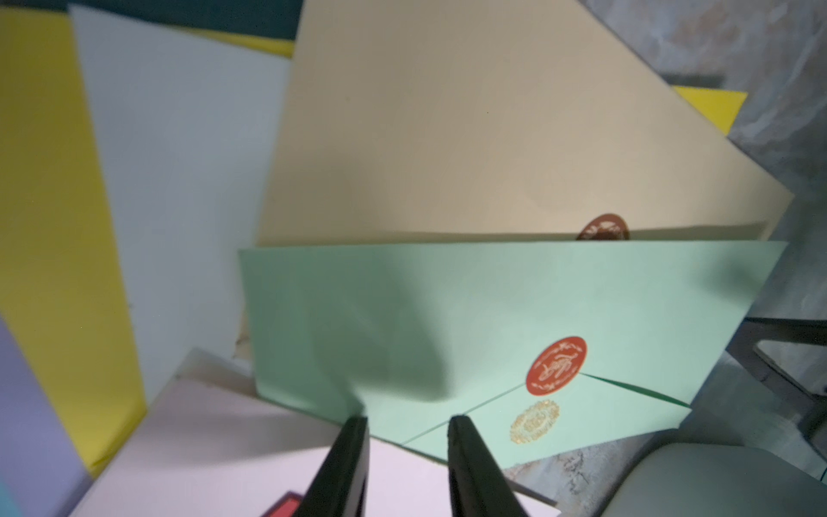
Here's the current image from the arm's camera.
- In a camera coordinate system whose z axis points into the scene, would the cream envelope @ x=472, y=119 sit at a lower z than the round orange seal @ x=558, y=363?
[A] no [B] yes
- B
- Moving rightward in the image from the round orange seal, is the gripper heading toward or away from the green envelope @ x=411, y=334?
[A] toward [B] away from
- B
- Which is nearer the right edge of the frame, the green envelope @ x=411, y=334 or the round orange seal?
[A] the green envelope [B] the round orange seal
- B
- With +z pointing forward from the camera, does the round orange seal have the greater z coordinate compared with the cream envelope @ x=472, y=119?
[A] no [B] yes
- B
